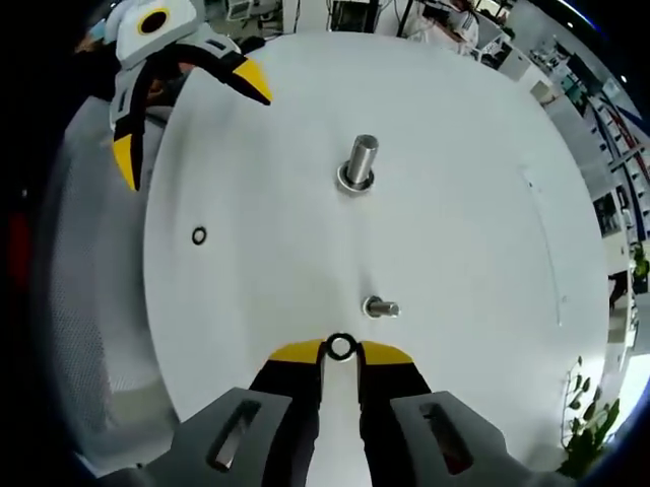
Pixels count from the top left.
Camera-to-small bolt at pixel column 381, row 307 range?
About 5.9 in.
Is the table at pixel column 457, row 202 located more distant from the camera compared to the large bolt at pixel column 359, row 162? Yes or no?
Yes.
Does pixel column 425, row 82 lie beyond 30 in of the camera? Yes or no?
No.
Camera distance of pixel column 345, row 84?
About 10.0 in.
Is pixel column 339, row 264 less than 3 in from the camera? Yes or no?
No.
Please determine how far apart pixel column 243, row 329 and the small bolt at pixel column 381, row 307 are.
About 4.7 in.
